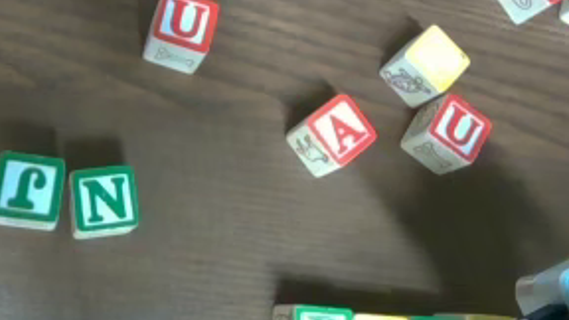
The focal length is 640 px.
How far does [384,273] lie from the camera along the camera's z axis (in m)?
0.37

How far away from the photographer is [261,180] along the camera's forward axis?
1.155 ft

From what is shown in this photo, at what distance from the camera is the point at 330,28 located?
390 millimetres

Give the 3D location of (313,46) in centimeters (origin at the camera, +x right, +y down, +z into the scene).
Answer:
(1.5, -6.7, 38.2)

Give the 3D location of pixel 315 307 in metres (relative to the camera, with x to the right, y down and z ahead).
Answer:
(0.013, 0.070, 0.315)

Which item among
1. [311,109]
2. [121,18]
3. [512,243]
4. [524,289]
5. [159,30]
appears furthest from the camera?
[512,243]

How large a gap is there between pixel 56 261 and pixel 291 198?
0.13 metres

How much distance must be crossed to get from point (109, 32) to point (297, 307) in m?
0.17

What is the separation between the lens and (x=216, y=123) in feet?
1.15

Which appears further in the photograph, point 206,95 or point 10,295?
point 206,95

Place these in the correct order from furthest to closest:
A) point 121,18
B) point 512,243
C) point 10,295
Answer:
point 512,243, point 121,18, point 10,295

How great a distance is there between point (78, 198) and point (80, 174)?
1.1 cm

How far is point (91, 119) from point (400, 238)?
0.18 metres

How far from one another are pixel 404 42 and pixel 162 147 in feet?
0.54

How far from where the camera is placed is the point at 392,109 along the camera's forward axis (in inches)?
15.43

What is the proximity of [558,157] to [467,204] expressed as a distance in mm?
74

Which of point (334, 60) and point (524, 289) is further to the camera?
point (334, 60)

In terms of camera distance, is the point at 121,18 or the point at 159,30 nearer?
the point at 159,30

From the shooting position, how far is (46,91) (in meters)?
0.32

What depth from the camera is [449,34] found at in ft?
1.38

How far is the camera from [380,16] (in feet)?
1.33

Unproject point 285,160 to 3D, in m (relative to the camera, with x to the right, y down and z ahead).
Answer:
(-0.001, 0.000, 0.360)

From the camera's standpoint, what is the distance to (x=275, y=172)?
14.01 inches
